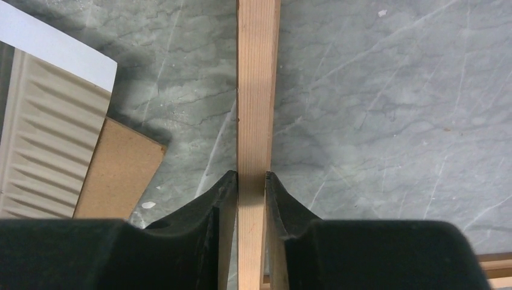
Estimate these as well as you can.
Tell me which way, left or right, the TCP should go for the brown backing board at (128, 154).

left

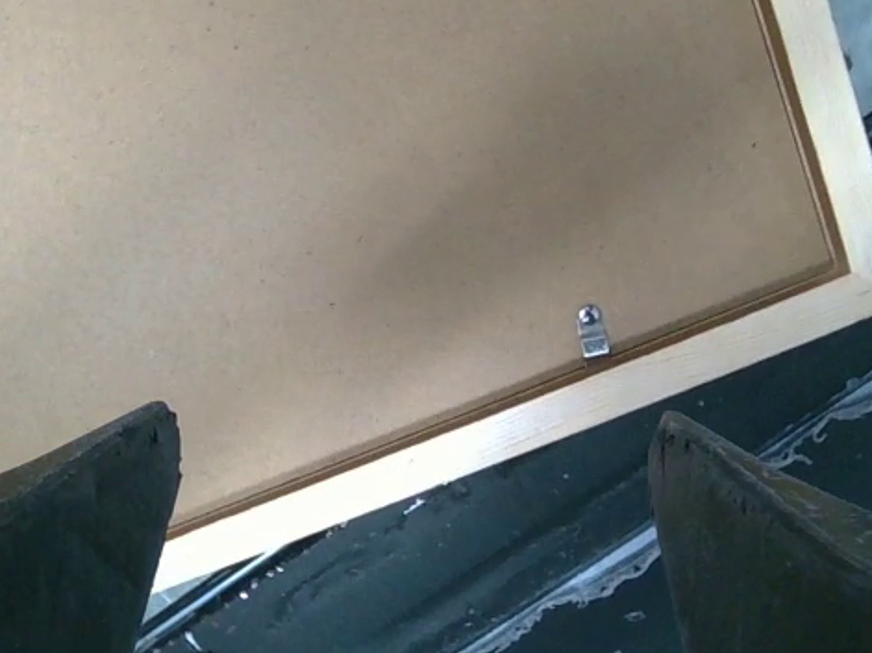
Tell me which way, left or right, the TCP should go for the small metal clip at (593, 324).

right

